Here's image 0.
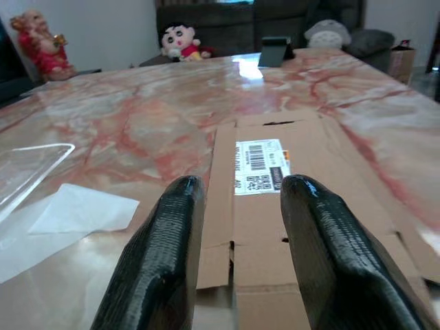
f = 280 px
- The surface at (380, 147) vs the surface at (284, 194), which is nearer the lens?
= surface at (284, 194)
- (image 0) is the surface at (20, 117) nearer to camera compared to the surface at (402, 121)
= Nope.
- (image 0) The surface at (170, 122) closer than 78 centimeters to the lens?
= Yep.
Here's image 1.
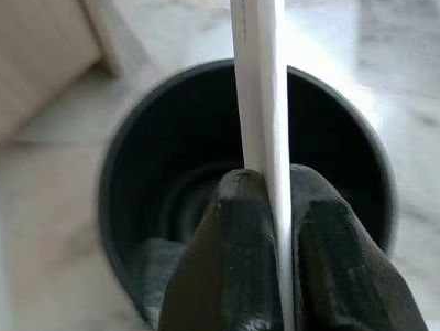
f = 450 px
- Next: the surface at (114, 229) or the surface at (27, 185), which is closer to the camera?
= surface at (114, 229)
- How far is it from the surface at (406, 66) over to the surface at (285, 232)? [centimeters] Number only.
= 80.9
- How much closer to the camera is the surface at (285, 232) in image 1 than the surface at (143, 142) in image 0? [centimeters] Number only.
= 31.2
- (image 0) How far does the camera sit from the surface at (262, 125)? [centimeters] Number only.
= 34.8
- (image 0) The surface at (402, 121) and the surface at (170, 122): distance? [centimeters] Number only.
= 31.6
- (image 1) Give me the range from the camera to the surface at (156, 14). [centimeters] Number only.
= 77.7
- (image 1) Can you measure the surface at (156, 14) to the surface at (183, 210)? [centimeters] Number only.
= 34.2
